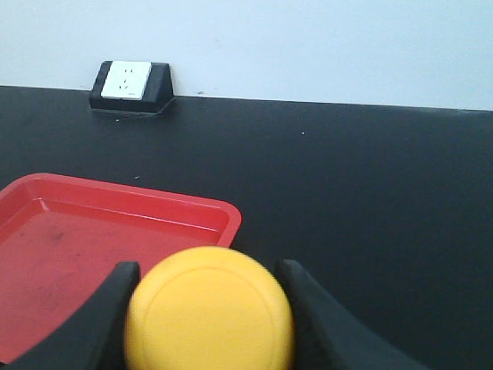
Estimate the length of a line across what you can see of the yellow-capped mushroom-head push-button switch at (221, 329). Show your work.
Actual size ≈ 3.4 cm
Endpoints: (125, 329), (292, 329)
Size in the image = 292 − 125 = 167 px
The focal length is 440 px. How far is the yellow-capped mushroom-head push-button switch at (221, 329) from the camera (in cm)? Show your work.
Distance = focal length × actual size / size in the image = 440 × 3.4 / 167 = 9.0 cm
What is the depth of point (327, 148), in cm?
68.7
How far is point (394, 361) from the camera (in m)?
0.073
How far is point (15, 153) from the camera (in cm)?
75.7
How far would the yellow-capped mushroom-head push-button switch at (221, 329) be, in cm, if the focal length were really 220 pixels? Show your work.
Distance = focal length × actual size / size in the image = 220 × 3.4 / 167 = 4.5 cm
